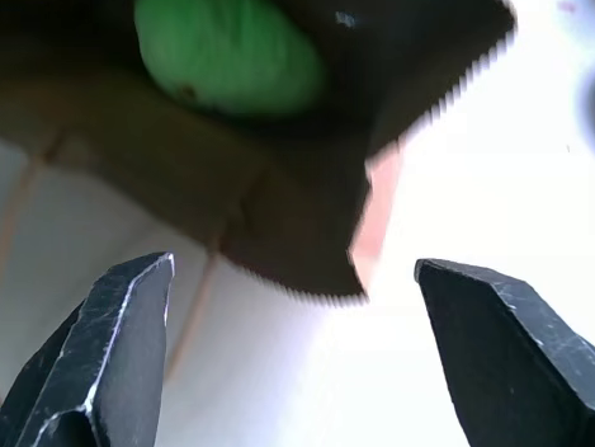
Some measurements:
Prompt: Where along the depth axis is pixel (568, 415), counting from the camera (m)? Digits only.
Response: 0.063

Prompt: Depth reading at pixel (491, 311) (m)? Digits only.
Response: 0.078

Prompt: Depth of pixel (576, 347) from the viewer (m)? Digits only.
Response: 0.068

Prompt: Measure how far pixel (303, 351) and pixel (576, 347) are from each other. Report lengths in m. Digits only.
Response: 0.141

Prompt: Camera distance of pixel (303, 351) (m)? Digits only.
Response: 0.200

Prompt: Pixel (523, 384) vs pixel (192, 79): is the first one farther from the camera? Return a boolean.
Response: false

Prompt: Tell me if pixel (150, 389) is nearer to the camera than 0.05m. Return a boolean.
Response: false

Prompt: Judging from the image, how far is pixel (192, 79) from pixel (523, 384) (m)? Digits only.
Response: 0.142

